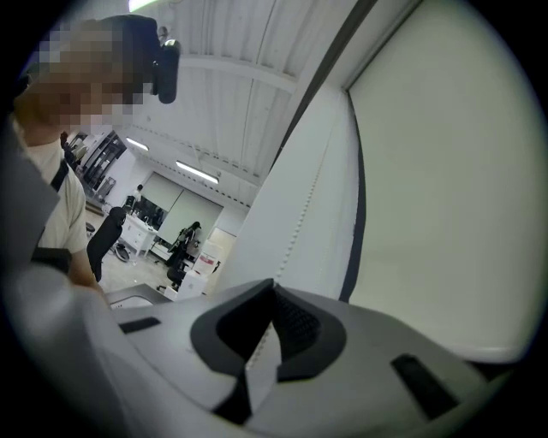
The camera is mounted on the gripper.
Can you estimate how far the spot at pixel <276, 114> is from the spot at pixel <248, 189>? (in cm) Answer in a sentence.
=> I get 202 cm.
The spot at pixel <201, 150> — depth? (in cm) Answer in a sentence.
=> That's 229 cm.
At what distance from the camera does the spot at pixel <273, 103> appear? (in cm) Tell me briefly.
=> 113 cm or so.
Tell me if the spot at pixel <164, 192> is farther away than the spot at pixel <207, 145>. True or false?
=> true
The spot at pixel <183, 117> vs the spot at pixel <276, 114>, which is nearer the lens? Tell me briefly.
=> Going with the spot at pixel <276, 114>.
